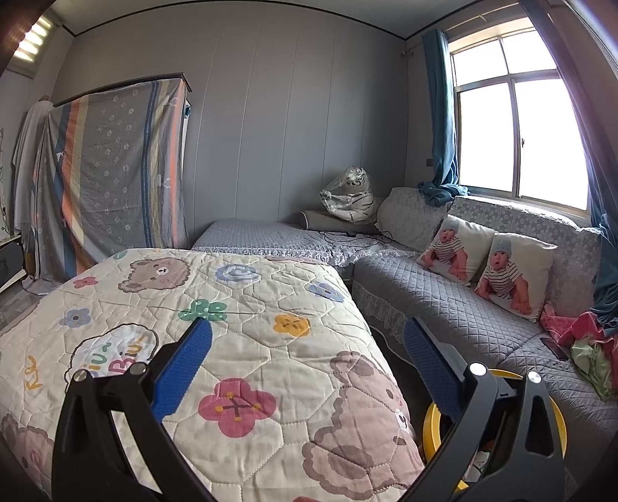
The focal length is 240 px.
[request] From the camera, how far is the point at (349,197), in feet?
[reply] 6.7 ft.
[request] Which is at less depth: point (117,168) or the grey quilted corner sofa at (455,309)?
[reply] The grey quilted corner sofa at (455,309).
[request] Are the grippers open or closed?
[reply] Both grippers' visible jaws look open, with nothing held between them.
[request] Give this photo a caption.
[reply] Two gripper jaws in front of a cartoon-print quilt, with printed cushions on a sofa behind.
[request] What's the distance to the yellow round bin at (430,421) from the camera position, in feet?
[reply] 0.7 ft.
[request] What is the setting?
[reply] It's a room in a home with a bed, a sofa and a bright window.
